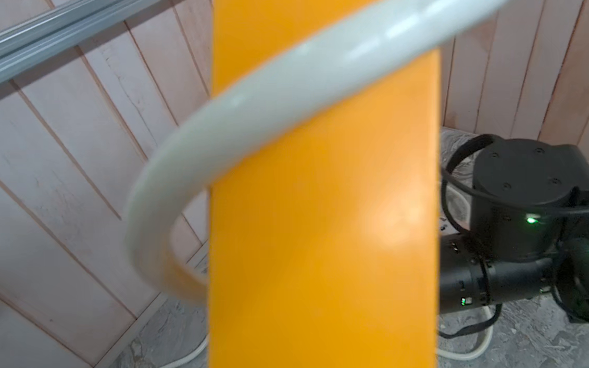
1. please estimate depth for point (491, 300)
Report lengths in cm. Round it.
25 centimetres
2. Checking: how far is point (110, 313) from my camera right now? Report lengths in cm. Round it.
52 centimetres
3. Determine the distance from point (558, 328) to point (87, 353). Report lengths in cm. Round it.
61 centimetres
